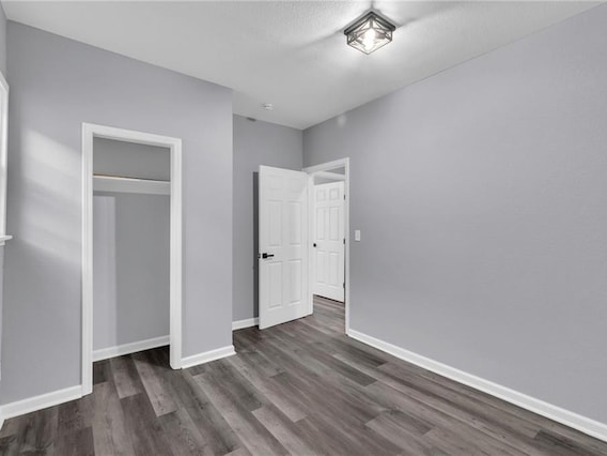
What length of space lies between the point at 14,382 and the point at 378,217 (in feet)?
11.2

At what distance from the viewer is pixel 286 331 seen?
387cm

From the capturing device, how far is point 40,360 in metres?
2.23

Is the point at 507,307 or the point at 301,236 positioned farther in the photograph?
the point at 301,236

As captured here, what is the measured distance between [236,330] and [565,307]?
130 inches

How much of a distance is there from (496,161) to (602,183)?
67 cm

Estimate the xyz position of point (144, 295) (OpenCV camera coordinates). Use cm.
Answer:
(-175, 75, 332)

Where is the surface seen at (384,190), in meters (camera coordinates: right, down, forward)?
(0.90, -0.42, 3.39)

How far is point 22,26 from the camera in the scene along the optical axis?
2211mm

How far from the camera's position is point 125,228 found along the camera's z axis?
3207mm

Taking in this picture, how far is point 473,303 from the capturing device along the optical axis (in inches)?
103

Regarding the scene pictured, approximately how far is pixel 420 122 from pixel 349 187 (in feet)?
3.57

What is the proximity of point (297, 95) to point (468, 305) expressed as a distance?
2.73 m

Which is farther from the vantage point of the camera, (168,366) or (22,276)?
(168,366)

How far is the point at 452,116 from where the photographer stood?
2.79 meters

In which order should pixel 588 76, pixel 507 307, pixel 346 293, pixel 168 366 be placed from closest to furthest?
pixel 588 76, pixel 507 307, pixel 168 366, pixel 346 293

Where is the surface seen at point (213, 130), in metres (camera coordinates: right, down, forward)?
(-0.92, -1.00, 3.09)

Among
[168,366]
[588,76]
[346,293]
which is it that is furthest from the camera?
[346,293]

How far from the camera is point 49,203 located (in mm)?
2286

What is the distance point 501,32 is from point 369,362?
3.02 metres

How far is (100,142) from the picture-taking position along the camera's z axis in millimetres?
3152

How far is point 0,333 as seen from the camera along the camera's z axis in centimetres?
209

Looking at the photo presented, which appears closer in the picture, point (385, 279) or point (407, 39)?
point (407, 39)
